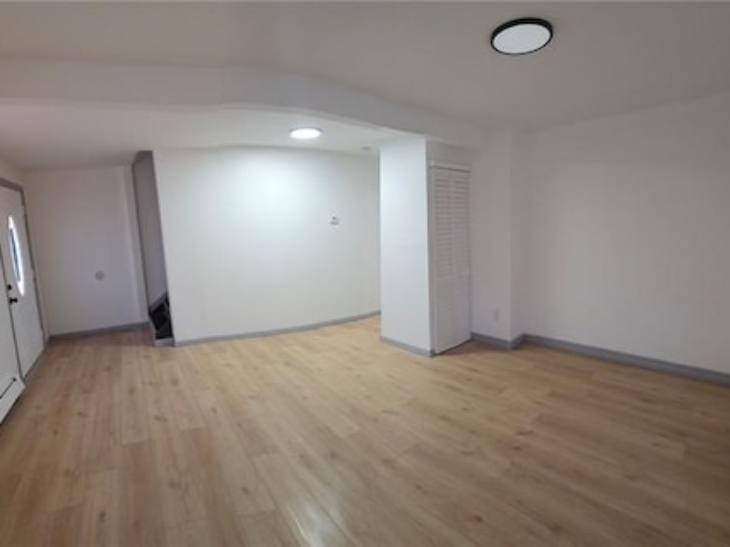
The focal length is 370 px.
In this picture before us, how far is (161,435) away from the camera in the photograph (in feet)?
8.11

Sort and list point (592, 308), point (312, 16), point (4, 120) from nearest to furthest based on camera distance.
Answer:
point (312, 16) < point (4, 120) < point (592, 308)

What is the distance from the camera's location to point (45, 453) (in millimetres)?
2230

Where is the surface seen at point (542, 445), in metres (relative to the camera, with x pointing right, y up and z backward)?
(1.06, -1.05, -2.42)

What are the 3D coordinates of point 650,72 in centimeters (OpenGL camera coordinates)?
(177, 127, -256)

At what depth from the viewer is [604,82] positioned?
2705 millimetres

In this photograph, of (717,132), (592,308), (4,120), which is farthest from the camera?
(592,308)

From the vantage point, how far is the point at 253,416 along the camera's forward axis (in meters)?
2.74

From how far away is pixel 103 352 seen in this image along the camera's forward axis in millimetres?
4153

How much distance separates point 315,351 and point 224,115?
100.0 inches

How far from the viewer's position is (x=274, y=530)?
1.71 metres

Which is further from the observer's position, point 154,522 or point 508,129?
point 508,129

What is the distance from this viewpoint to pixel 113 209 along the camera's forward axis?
4898 mm

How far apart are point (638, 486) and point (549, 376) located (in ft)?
4.59

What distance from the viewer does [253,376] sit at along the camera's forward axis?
3.45 metres

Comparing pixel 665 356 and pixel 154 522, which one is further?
pixel 665 356

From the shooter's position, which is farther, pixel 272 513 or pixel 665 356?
pixel 665 356

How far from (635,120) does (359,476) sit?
3.64 m

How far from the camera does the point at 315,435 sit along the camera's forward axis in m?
2.50

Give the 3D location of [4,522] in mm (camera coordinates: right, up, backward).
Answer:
(-1817, -1247, -1688)

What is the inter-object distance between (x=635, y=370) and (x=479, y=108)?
2680mm

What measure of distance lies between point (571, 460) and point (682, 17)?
90.4 inches

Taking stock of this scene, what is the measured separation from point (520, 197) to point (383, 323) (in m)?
2.00
